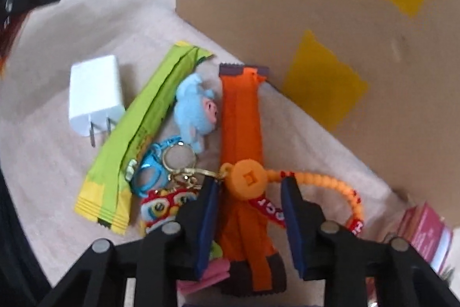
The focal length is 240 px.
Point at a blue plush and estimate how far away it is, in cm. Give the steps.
Location: (196, 112)
Edge pixels: (173, 110), (217, 115)
Apparent size = sqrt((217 - 173)**2 + (115 - 110)**2) = 44 px
Actual size ~ 2.9 cm
Distance = focal length * actual size / apparent size = 240 * 2.9 / 44 = 15.8 cm
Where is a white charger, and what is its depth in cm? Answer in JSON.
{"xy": [97, 94], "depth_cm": 13.6}
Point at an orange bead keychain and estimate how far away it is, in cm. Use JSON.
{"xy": [327, 182], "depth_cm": 14.0}
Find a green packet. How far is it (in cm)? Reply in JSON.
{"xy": [144, 137], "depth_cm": 13.7}
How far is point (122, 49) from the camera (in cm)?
19.3
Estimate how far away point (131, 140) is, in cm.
13.0
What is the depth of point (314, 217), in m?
0.082
